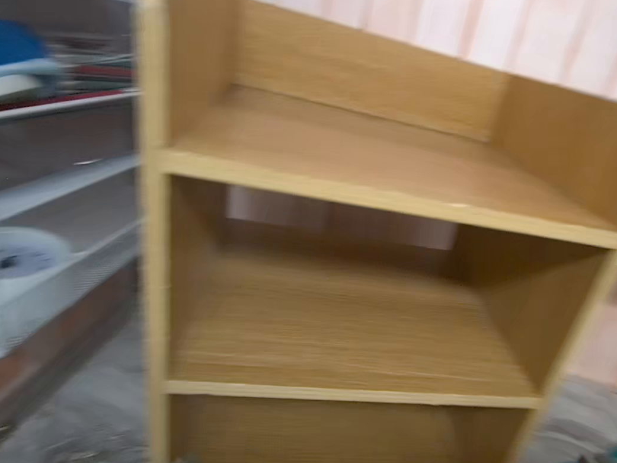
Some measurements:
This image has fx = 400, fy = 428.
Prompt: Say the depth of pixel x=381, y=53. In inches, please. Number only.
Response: 15.9

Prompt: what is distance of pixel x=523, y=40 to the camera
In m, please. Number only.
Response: 0.467

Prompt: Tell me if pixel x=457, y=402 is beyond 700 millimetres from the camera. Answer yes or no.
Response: no

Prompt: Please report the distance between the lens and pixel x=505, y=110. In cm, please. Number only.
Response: 41.6

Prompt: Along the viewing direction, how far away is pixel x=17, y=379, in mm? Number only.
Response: 519

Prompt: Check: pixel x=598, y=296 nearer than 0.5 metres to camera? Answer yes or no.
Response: yes

